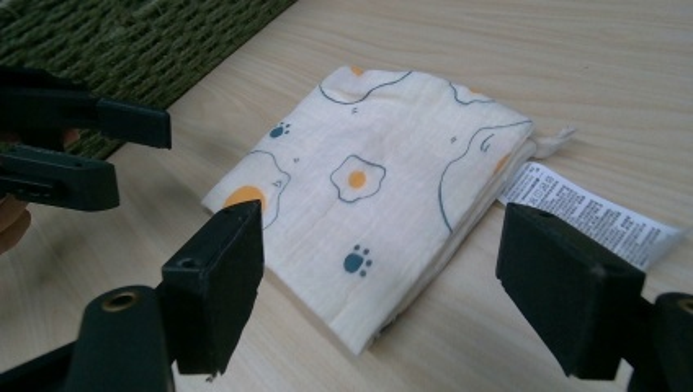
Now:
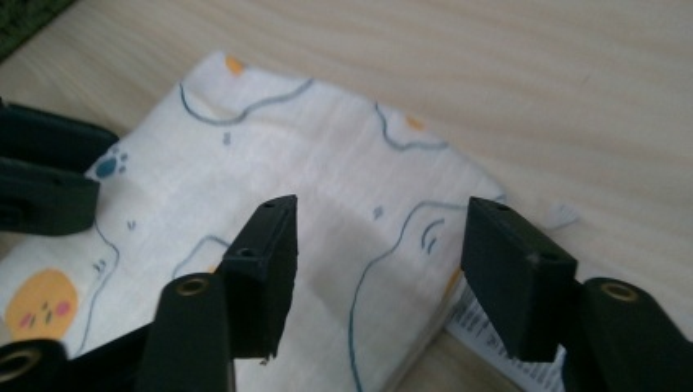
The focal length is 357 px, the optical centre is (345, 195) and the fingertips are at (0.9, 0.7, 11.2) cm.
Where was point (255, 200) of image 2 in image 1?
[378, 137]
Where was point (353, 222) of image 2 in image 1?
[438, 145]
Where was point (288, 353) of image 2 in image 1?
[402, 209]
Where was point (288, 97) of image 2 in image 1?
[396, 81]
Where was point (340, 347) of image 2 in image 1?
[434, 202]
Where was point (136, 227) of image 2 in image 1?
[300, 160]
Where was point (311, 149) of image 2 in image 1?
[410, 109]
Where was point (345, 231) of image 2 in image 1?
[434, 150]
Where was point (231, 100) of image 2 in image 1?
[359, 87]
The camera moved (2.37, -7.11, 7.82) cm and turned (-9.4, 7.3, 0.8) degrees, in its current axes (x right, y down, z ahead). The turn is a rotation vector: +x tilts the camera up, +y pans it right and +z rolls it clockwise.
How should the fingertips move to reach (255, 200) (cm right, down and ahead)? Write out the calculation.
Same point in image 1: (378, 137)
Lens distortion: small
Without the rotation = (378, 137) rotated by (9.4, -7.3, -0.8) degrees = (331, 75)
Shift in y = 75 - 200 = -125 px
Pixels from centre = 75 - 195 = -120 px
Depth = (focal length * move down - pixels from centre * move ahead) / shift = (357 * (-7.11) - (-120) * 7.82) / (-125) = (-2538.27 - (-938.4)) / (-125) = -1599.87 / (-125) = 12.8 cm
Right of the camera = (x - centre x) * depth / focal length = (255 - 345) * 12.8 / 357 = -3.2 cm
Down from the camera = (y - centre y) * depth / focal length = (200 - 195) * 12.8 / 357 = 0.2 cm
From the fingertips = (right, down, depth) - fingertips = (-3.2, 0.2, 12.8) - (0.9, 0.7, 11.2) = (-4.1, -0.5, 1.6) cm
Is that point where the fingertips would close? no
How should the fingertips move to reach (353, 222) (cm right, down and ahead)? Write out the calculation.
Same point in image 1: (438, 145)
Lens distortion: small
Without the rotation = (438, 145) rotated by (9.4, -7.3, -0.8) degrees = (392, 84)
Shift in y = 84 - 222 = -138 px
Pixels from centre = 84 - 195 = -111 px
Depth = (focal length * move down - pixels from centre * move ahead) / shift = (357 * (-7.11) - (-111) * 7.82) / (-138) = (-2538.27 - (-868.02)) / (-138) = -1670.25 / (-138) = 12.1 cm
Right of the camera = (x - centre x) * depth / focal length = (353 - 345) * 12.1 / 357 = 0.3 cm
Down from the camera = (y - centre y) * depth / focal length = (222 - 195) * 12.1 / 357 = 0.9 cm
From the fingertips = (right, down, depth) - fingertips = (0.3, 0.9, 12.1) - (0.9, 0.7, 11.2) = (-0.6, 0.2, 0.9) cm
Is that point where the fingertips would close? maybe
